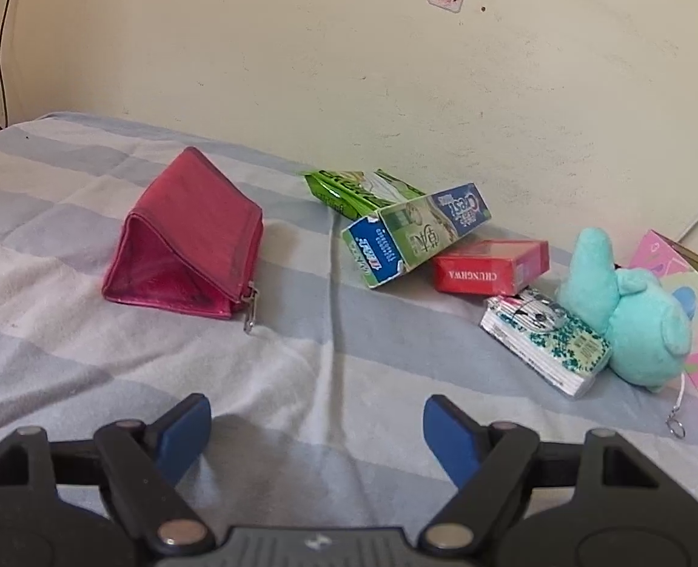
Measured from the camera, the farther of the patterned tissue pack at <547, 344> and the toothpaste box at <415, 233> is the toothpaste box.
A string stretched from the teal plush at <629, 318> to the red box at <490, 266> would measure 9.6 centimeters.
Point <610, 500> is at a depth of 6.2 centimeters.
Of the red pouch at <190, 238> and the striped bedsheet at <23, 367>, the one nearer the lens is the striped bedsheet.
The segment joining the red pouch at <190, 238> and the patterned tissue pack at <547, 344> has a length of 19.5 centimeters.
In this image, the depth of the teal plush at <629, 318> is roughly 24.1 centimeters.
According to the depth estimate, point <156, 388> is 16.1 centimeters from the camera.
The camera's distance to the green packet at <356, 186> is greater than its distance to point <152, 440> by 26.1 centimeters.
